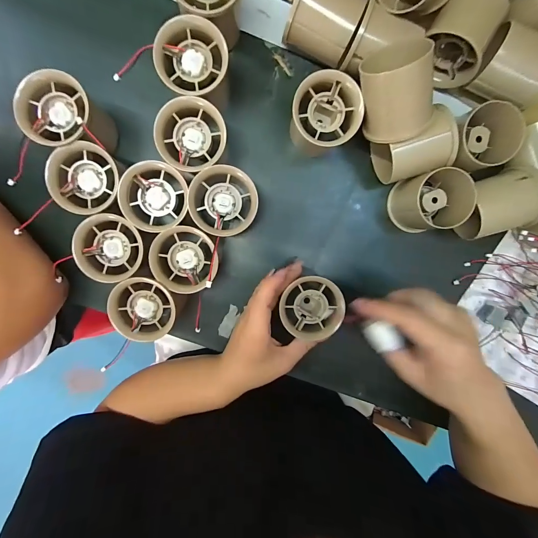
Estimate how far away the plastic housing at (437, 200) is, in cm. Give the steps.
Edges: (387, 200), (476, 200)
Physical span ≈ 8.3 cm
Span in pixels = 476 − 387 = 89 px
Focal length ≈ 290 px
Depth = focal length × physical span / span in pixels = 290 × 8.3 / 89 = 27.0 cm
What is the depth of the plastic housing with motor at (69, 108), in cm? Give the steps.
Edges: (14, 119), (113, 120)
Physical span ≈ 8.2 cm
Span in pixels = √((113 − 14)² + (120 − 119)²) = 99 px
Depth = focal length × physical span / span in pixels = 290 × 8.2 / 99 = 24.0 cm
